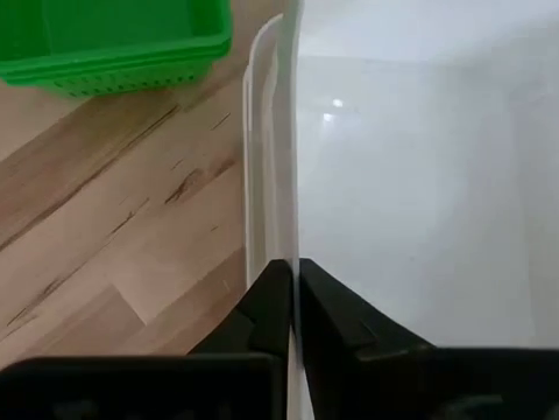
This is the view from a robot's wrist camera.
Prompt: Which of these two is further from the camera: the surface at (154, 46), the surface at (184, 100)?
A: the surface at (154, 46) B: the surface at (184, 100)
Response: B

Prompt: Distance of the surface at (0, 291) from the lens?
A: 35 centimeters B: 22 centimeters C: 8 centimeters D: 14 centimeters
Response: B

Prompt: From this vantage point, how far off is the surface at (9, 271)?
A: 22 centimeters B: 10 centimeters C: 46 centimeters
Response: A

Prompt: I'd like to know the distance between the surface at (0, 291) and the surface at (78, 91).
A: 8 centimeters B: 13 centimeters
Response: B

